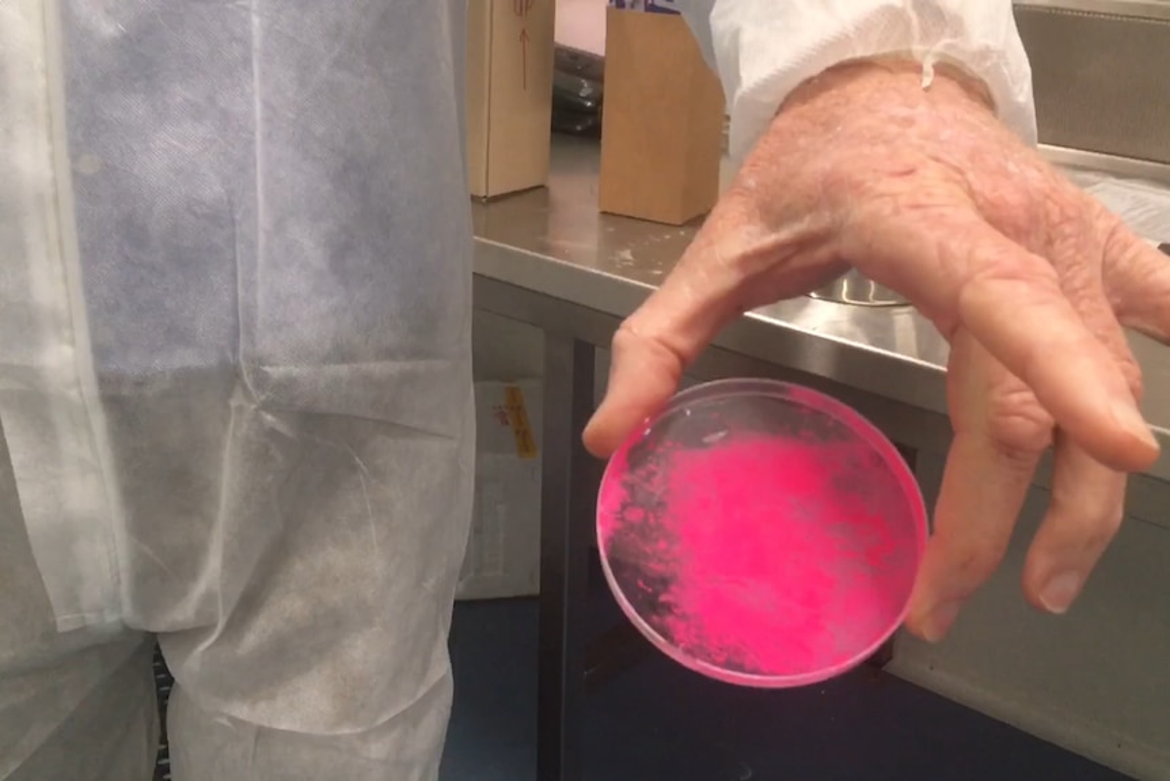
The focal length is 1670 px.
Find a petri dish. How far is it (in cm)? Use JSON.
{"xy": [760, 534], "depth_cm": 45.4}
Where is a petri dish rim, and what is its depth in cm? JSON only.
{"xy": [820, 408], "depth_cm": 46.9}
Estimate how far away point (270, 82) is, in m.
0.416
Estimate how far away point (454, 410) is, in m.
0.461
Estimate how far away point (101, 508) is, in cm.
43.4
